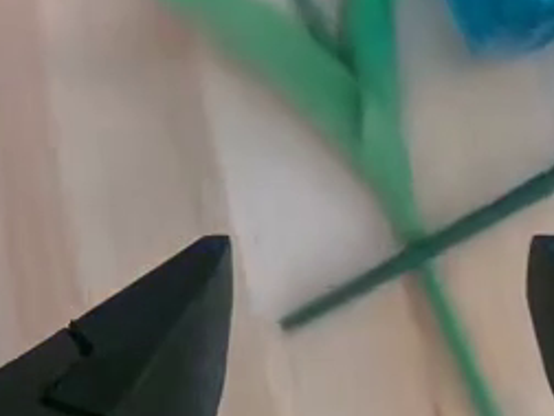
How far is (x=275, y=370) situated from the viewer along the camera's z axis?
18.5 centimetres

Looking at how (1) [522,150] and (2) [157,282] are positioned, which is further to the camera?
(1) [522,150]

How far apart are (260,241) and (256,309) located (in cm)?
1.8

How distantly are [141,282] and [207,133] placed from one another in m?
0.111

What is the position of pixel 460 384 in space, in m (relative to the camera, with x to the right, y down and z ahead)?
(0.046, 0.044, 0.180)

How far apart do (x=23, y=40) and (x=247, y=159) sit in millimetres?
75

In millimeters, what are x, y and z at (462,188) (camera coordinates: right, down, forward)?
(49, -5, 186)

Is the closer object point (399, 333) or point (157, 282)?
point (157, 282)

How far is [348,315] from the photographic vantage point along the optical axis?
18.5cm

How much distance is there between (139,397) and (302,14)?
0.147 meters

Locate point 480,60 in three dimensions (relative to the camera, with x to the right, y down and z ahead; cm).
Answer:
(5.6, -4.0, 19.0)

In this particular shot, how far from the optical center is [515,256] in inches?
7.17

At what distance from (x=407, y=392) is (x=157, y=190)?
0.084 meters

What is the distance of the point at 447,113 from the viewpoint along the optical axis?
18.9 cm

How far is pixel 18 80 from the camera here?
206mm

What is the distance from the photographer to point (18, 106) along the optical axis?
0.204m

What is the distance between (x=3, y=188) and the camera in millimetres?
201

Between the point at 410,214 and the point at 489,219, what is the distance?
0.068ft

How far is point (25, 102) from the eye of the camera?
20.4cm

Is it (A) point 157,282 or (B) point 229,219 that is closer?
(A) point 157,282

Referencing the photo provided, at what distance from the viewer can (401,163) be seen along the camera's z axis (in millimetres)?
189
